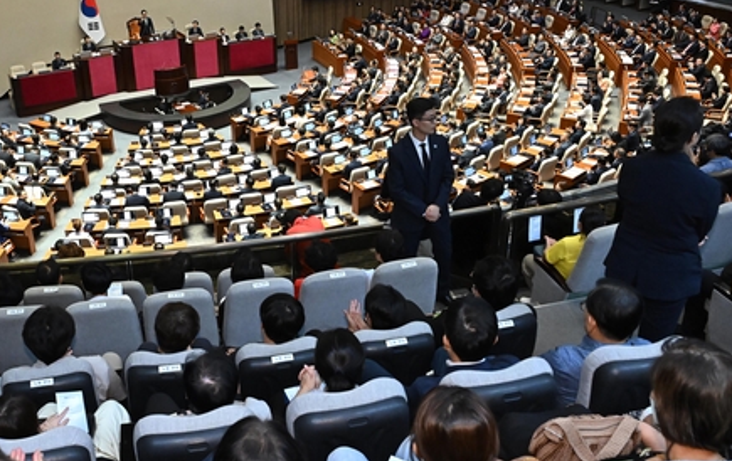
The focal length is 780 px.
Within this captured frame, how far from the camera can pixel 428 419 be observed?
2.09m

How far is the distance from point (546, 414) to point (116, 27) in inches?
700

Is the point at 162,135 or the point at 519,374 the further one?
the point at 162,135

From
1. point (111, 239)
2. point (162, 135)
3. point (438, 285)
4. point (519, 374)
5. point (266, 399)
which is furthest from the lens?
point (162, 135)

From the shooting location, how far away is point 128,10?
18.3 meters

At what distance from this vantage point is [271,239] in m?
5.69

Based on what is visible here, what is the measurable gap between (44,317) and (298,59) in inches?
687

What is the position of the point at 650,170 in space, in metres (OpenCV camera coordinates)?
(1.26, -0.27, 3.64)

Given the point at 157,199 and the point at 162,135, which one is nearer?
the point at 157,199

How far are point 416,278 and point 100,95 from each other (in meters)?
14.1

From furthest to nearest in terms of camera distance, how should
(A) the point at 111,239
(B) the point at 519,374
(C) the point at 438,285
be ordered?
(A) the point at 111,239 → (C) the point at 438,285 → (B) the point at 519,374

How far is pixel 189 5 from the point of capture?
19016 millimetres

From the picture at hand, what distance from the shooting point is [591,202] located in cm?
554

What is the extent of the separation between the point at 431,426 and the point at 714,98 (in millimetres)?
12771

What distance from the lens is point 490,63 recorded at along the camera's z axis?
669 inches

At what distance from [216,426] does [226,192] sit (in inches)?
360

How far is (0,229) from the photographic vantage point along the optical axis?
10081 mm

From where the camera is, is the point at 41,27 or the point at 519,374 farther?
the point at 41,27

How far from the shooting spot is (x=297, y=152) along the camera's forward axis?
42.9 feet

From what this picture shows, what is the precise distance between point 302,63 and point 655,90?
9.26 meters

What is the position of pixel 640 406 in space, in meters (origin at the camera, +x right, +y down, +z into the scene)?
(1.00, 0.65, 3.00)

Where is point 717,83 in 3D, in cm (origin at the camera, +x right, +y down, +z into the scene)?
(604, -255, 1418)

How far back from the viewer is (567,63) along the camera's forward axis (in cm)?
1638
